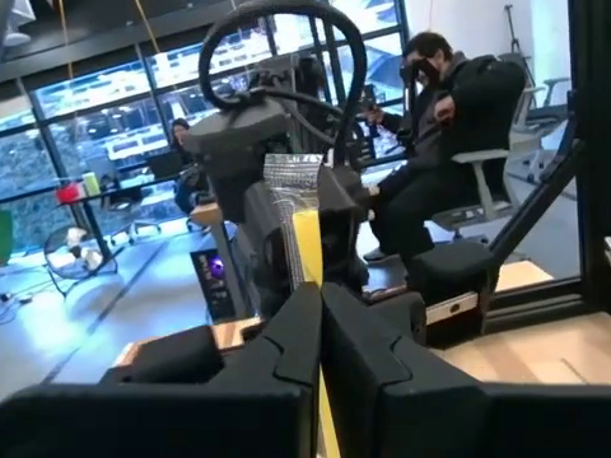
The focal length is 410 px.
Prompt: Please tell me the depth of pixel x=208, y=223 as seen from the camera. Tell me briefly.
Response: 6.1 feet, roughly.

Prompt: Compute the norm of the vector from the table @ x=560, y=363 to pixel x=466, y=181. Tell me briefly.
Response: 4.8 feet or so.

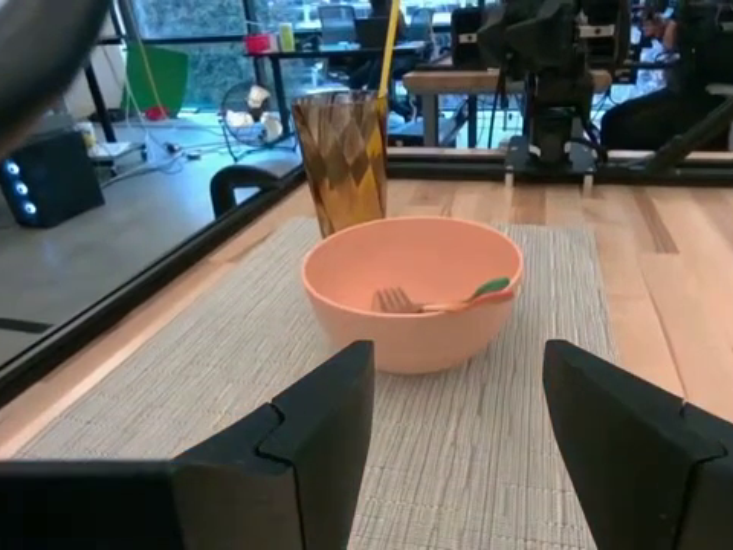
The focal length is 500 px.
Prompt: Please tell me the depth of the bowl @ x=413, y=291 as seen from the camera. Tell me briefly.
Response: 1.3 feet, roughly.

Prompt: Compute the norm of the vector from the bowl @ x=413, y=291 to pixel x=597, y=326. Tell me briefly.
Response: 0.5 feet or so.

